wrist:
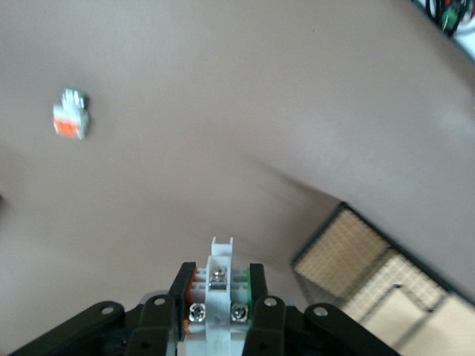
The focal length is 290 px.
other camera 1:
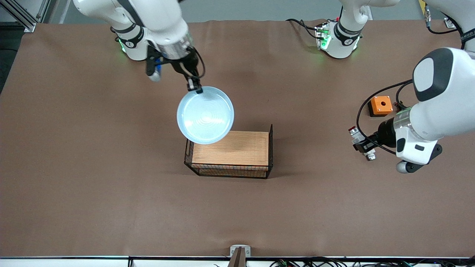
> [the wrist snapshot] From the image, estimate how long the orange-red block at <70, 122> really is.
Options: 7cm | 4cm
7cm
